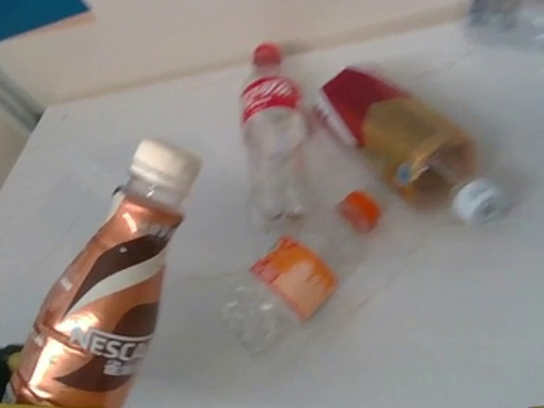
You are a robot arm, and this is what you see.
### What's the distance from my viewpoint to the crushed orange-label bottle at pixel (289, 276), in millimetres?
442 millimetres.

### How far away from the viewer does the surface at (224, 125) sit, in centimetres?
66.5 centimetres.

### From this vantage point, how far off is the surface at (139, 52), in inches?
29.7 inches.

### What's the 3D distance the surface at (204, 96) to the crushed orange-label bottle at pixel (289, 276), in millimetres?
344 millimetres.

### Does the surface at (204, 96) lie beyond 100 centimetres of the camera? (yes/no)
No.

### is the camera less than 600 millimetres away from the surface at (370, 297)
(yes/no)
Yes.

